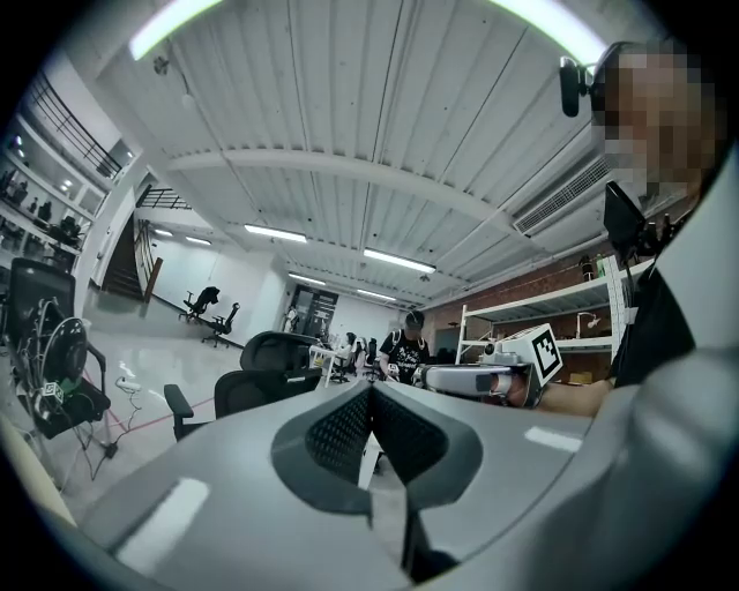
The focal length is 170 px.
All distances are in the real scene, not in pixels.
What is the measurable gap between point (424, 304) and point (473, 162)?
401.0 cm

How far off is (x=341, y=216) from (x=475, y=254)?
2.32 meters

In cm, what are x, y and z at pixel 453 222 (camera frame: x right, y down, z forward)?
(114.0, -99.2, 212.6)

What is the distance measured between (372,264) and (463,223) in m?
2.27

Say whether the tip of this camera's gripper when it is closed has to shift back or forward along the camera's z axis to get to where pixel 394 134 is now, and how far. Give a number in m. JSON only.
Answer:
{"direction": "forward", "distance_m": 1.120}

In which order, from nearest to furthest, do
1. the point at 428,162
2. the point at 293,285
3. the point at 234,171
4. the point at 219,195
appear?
the point at 428,162, the point at 234,171, the point at 219,195, the point at 293,285

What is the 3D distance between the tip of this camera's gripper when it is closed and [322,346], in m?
3.90

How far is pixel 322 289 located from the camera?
4897 mm

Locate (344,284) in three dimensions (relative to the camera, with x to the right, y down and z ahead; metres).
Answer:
(-0.656, -0.296, 4.710)

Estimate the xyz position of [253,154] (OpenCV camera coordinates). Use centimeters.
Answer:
(-134.9, -165.8, 148.5)

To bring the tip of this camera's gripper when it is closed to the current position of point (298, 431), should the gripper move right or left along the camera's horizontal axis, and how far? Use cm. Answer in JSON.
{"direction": "left", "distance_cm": 3.7}

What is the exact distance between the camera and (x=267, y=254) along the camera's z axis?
4161mm

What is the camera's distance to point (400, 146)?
1333 millimetres

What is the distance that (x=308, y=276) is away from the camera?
465.5 centimetres

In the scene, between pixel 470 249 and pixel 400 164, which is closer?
pixel 400 164

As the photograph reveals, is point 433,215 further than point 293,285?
No

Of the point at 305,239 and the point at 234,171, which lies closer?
the point at 234,171

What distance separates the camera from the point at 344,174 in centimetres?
161.4

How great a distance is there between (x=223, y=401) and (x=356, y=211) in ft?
8.54

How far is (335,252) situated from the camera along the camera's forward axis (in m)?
3.72

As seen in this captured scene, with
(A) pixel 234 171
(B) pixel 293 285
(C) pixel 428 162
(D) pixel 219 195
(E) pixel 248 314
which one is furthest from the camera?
(B) pixel 293 285

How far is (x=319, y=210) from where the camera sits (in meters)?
2.59

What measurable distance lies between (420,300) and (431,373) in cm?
488.1

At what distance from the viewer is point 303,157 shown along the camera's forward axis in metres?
1.52

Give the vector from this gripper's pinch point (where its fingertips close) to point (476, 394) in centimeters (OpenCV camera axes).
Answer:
(10.9, 5.5, 4.8)

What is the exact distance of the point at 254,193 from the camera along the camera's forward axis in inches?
91.84

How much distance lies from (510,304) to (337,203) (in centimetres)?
259.3
